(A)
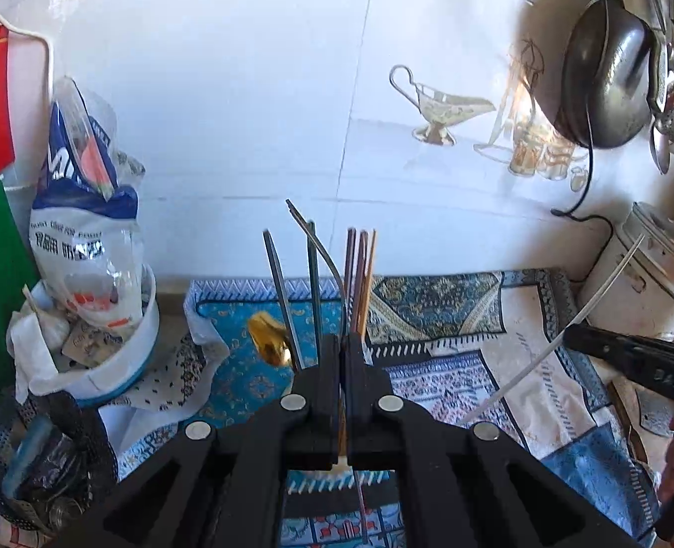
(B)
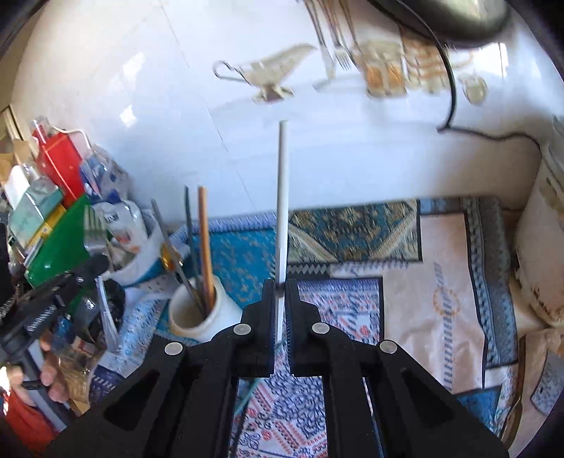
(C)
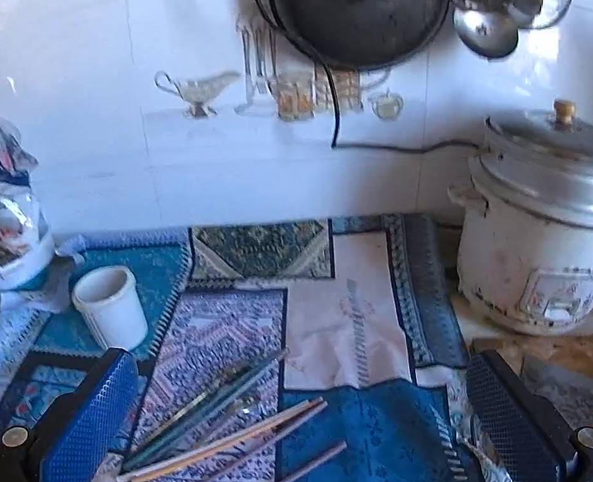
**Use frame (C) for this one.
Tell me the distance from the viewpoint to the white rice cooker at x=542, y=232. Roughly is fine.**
~39 cm.

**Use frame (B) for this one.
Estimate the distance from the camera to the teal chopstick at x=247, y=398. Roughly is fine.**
~24 cm.

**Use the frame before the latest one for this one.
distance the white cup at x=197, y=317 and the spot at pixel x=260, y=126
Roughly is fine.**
~30 cm.

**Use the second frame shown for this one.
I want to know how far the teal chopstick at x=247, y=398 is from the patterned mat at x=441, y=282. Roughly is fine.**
~34 cm.

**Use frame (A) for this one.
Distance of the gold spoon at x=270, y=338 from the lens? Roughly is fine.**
~23 cm.

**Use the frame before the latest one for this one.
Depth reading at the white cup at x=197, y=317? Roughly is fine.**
~30 cm.

